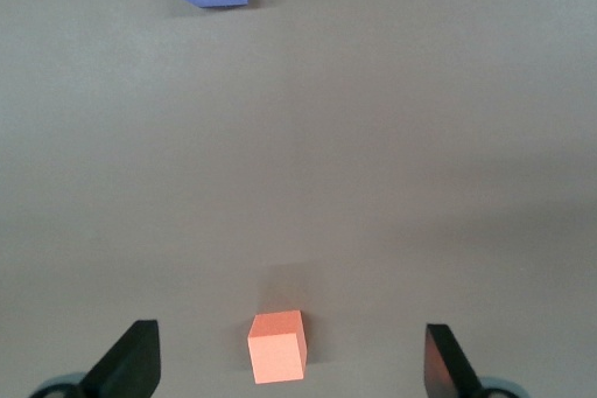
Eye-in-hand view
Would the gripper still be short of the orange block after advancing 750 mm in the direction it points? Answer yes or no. no
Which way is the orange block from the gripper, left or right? From what I can see, left.
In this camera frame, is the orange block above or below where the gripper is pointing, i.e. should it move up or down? Down, in the camera frame.
